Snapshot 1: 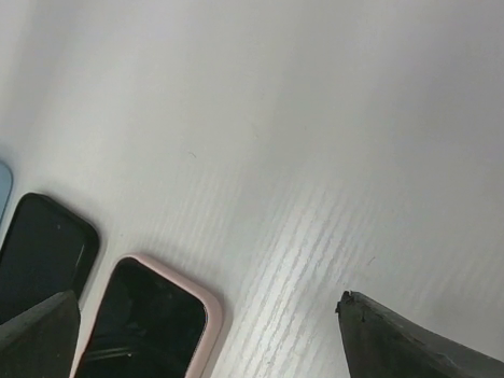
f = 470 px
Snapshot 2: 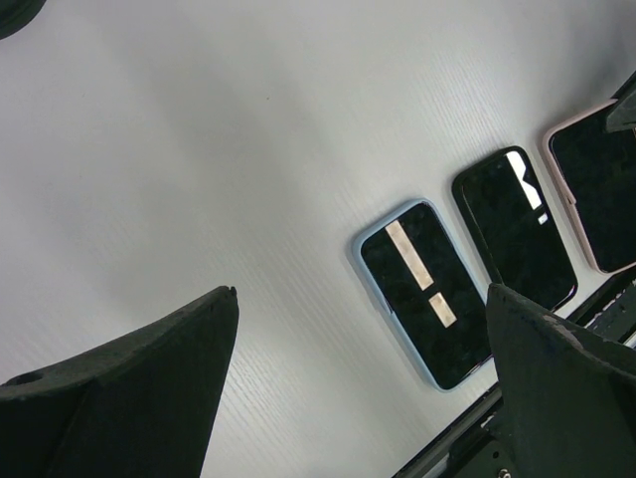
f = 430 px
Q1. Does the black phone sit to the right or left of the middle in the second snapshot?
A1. Right.

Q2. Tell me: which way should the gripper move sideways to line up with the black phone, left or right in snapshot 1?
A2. Left.

